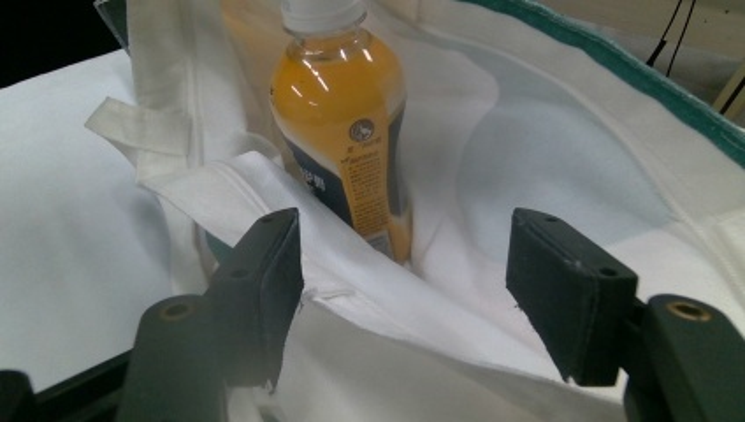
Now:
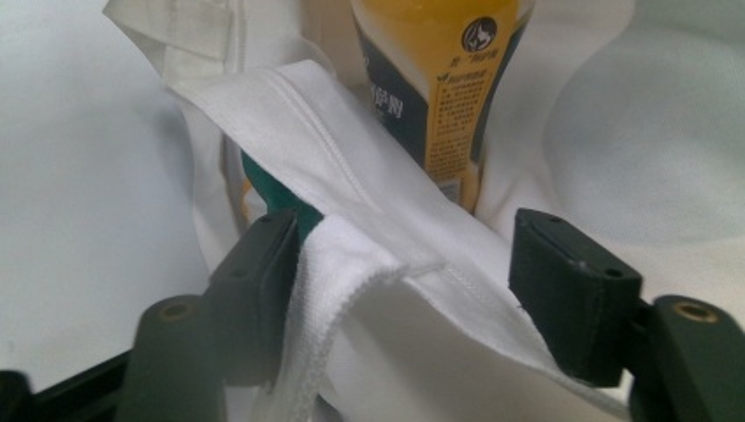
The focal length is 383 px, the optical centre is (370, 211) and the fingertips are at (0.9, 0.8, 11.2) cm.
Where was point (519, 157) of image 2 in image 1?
[440, 204]
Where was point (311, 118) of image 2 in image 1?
[253, 196]
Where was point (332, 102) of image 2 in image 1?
[270, 182]
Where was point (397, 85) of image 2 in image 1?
[315, 168]
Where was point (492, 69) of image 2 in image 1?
[382, 149]
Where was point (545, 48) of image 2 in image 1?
[445, 116]
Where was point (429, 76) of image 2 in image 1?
[334, 160]
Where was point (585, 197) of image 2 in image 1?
[491, 232]
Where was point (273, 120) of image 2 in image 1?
[222, 200]
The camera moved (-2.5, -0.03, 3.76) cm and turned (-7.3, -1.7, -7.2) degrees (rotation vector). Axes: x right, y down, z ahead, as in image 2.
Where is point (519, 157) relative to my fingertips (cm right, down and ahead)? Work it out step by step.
Same point in image 1: (440, 204)
Lens distortion: small
With the camera's turn undone = (440, 204) rotated by (7.3, 1.7, 7.2) degrees = (456, 164)
Disparity in x = 456 − 519 = -63 px
Pixels from centre = 456 − 370 = 86 px
Depth = (focal length × move right − pixels from centre × move ahead) ÷ disparity = (383 × (-2.5) − 86 × 3.76) ÷ (-63) = (-957.5 − 323.36) ÷ (-63) = -1280.86 ÷ (-63) = 20.3 cm
Right of the camera = (x − centre x) × depth ÷ focal length = (519 − 370) × 20.3 ÷ 383 = 7.9 cm
Down from the camera = (y − centre y) × depth ÷ focal length = (157 − 211) × 20.3 ÷ 383 = -2.9 cm
From the fingertips = (right, down, depth) − fingertips = (7.9, -2.9, 20.3) − (0.9, 0.8, 11.2) = (7.0, -3.7, 9.1) cm
If I closed now, would that point be between the fingertips? no
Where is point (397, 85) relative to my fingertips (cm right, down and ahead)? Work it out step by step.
Same point in image 1: (315, 168)
Lens distortion: small
With the camera's turn undone = (315, 168) rotated by (7.3, 1.7, 7.2) degrees = (334, 112)
Disparity in x = 334 − 397 = -63 px
Pixels from centre = 334 − 370 = -36 px
Depth = (focal length × move right − pixels from centre × move ahead) ÷ disparity = (383 × (-2.5) − (-36) × 3.76) ÷ (-63) = (-957.5 − (-135.36)) ÷ (-63) = -822.14 ÷ (-63) = 13.0 cm
Right of the camera = (x − centre x) × depth ÷ focal length = (397 − 370) × 13.0 ÷ 383 = 0.9 cm
Down from the camera = (y − centre y) × depth ÷ focal length = (85 − 211) × 13.0 ÷ 383 = -4.3 cm
From the fingertips = (right, down, depth) − fingertips = (0.9, -4.3, 13.0) − (0.9, 0.8, 11.2) = (0.0, -5.1, 1.8) cm
If I closed now, would that point be between the fingertips? no
